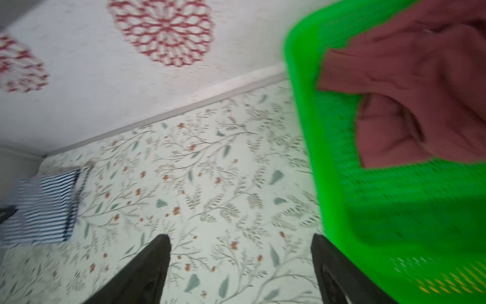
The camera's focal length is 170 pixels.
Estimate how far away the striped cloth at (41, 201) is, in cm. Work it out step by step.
Actual span: about 20.8 cm
Edge pixels: (39, 176), (45, 243)
Span in pixels = sqrt((45 - 39)^2 + (243 - 176)^2) = 67 px
Distance = focal length * actual span / span in pixels = 170 * 20.8 / 67 = 52.8 cm
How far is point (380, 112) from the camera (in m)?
0.27
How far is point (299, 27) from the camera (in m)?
0.29
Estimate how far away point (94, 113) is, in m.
0.51
